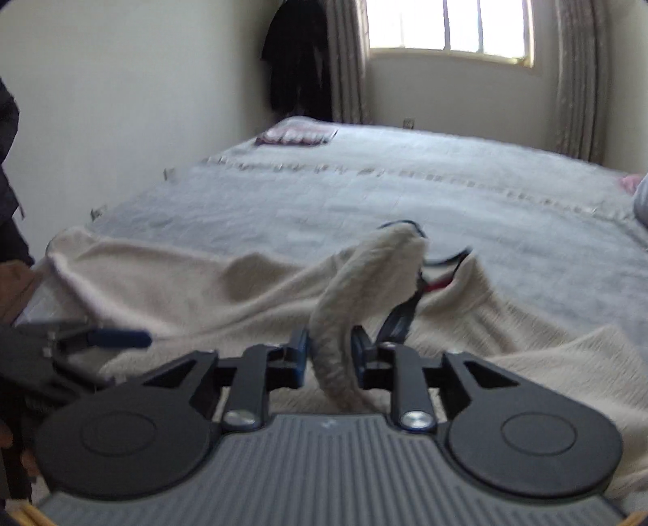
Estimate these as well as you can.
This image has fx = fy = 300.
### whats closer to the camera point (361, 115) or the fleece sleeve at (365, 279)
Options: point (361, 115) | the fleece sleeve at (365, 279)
the fleece sleeve at (365, 279)

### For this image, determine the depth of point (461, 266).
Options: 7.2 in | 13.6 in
13.6 in

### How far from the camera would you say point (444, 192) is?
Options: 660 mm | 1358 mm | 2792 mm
660 mm

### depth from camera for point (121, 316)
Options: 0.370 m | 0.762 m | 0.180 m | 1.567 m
0.370 m

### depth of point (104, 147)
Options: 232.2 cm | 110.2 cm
110.2 cm

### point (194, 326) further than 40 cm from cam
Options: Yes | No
No

